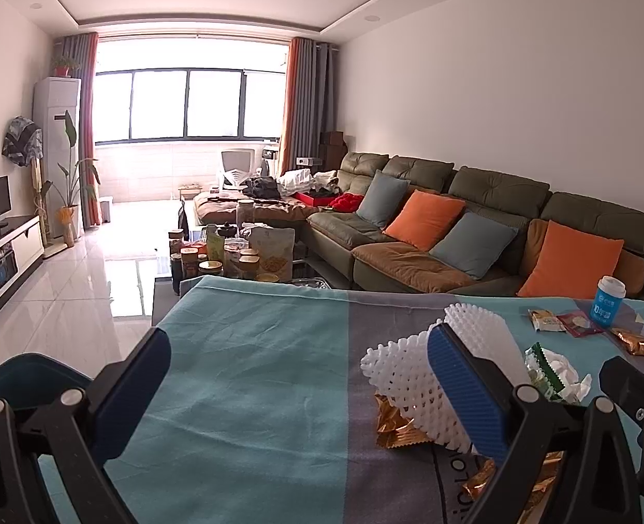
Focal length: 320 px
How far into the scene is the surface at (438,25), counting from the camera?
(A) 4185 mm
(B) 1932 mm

(B) 1932 mm

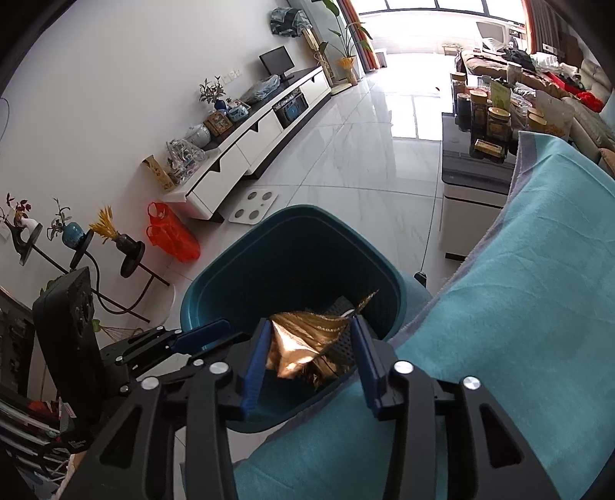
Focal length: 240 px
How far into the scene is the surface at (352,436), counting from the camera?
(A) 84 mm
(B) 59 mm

(A) 84 mm

